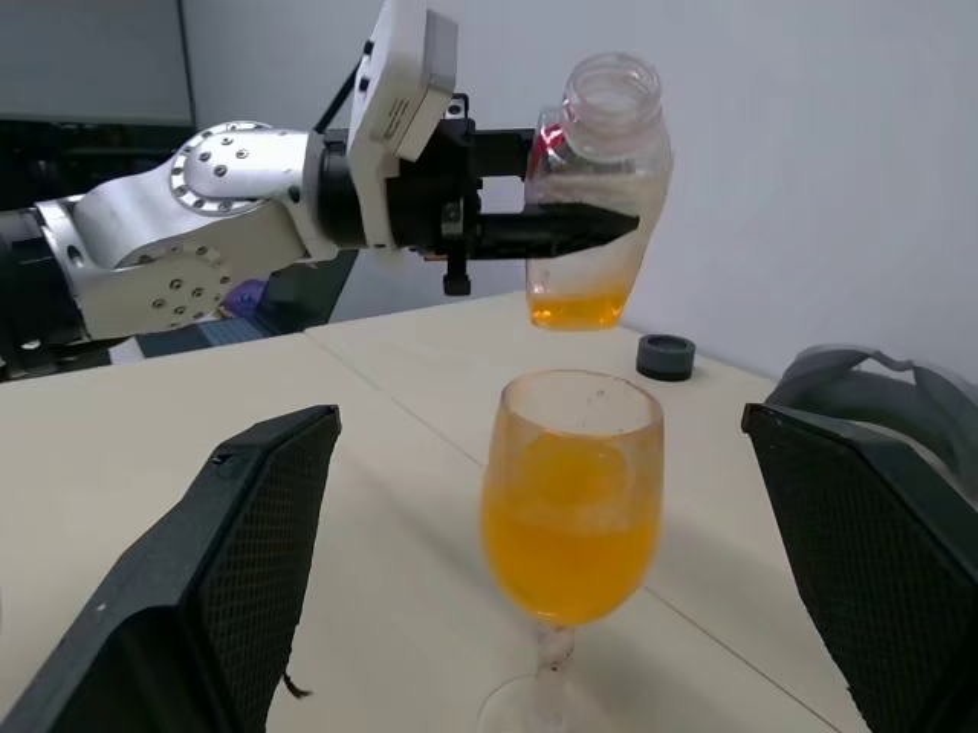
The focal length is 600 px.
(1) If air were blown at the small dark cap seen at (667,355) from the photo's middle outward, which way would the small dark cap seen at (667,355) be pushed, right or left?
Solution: right
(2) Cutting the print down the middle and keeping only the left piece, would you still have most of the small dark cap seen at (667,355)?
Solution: no
